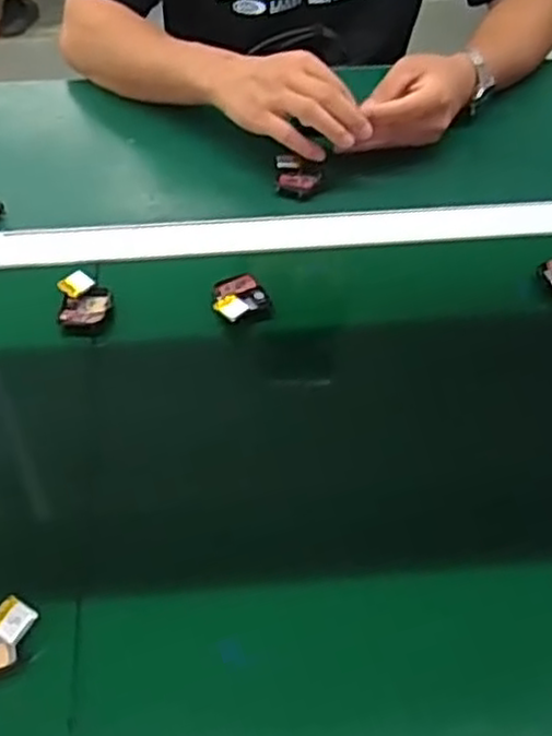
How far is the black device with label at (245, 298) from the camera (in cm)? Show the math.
Endpoints: (212, 304), (272, 304)
Real span ~ 4.6 cm
Apparent span = 272 - 212 = 60 px
Focal length ~ 780 px
Distance from the camera = focal length * real span / apparent span = 780 * 4.6 / 60 = 59.8 cm
